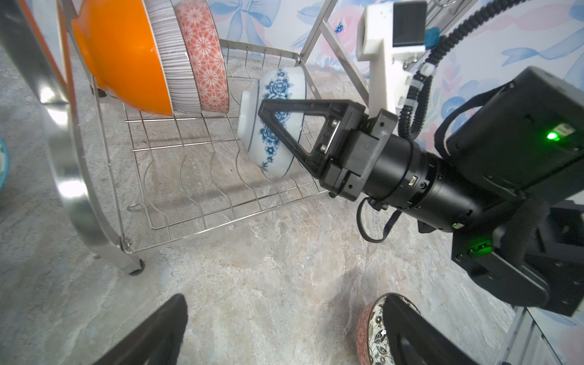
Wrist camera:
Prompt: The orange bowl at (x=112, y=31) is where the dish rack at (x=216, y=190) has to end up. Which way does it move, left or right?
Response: Left.

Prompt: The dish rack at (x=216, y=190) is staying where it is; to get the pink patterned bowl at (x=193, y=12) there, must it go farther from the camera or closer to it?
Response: Farther.

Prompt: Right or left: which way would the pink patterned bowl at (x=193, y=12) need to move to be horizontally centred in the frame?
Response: Right.

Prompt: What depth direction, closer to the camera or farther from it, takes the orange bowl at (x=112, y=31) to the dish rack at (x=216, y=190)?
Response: Farther.

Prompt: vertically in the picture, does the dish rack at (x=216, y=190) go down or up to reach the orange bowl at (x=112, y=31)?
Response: Up.

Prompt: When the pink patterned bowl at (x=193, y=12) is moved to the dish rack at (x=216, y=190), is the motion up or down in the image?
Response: Down.

